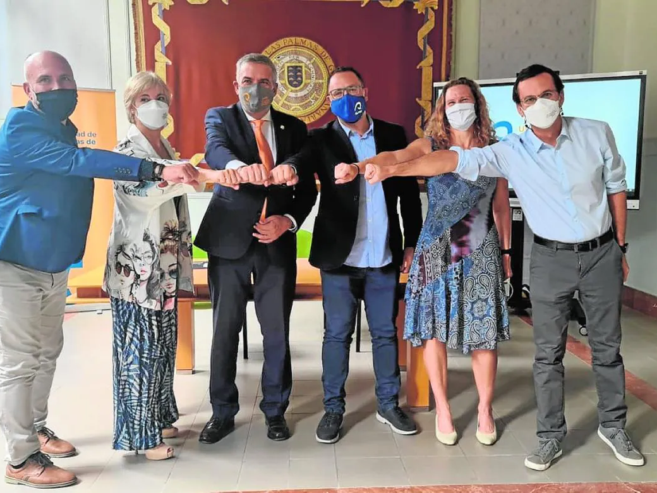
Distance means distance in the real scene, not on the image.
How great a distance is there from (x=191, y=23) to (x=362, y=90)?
11.2 feet

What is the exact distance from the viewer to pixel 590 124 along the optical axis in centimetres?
231

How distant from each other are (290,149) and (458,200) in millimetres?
762

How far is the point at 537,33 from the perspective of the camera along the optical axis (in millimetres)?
5475

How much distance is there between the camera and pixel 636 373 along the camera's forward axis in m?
3.52

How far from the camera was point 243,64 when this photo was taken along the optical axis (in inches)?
94.6

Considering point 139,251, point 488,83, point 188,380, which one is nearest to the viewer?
point 139,251

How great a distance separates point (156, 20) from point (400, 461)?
4.54 m

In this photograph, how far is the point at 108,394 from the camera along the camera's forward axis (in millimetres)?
3139

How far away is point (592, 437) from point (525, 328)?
200cm

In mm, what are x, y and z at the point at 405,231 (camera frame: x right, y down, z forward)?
(365, -71, 2709)

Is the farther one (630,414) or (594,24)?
(594,24)

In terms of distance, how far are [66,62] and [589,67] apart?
5.01 metres

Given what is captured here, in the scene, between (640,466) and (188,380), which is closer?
(640,466)

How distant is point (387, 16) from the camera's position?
5.39m

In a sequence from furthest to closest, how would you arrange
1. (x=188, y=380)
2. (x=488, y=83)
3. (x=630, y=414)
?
(x=488, y=83)
(x=188, y=380)
(x=630, y=414)

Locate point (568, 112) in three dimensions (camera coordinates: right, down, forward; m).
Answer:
(1.96, -1.10, 4.70)

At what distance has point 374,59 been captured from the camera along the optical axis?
17.8ft

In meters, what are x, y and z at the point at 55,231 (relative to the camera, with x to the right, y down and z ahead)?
(-1.01, -0.06, 2.08)

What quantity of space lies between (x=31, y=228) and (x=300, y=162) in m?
1.08

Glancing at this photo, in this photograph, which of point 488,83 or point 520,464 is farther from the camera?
point 488,83

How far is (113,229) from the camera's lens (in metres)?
2.23

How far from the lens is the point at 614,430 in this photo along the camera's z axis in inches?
96.8
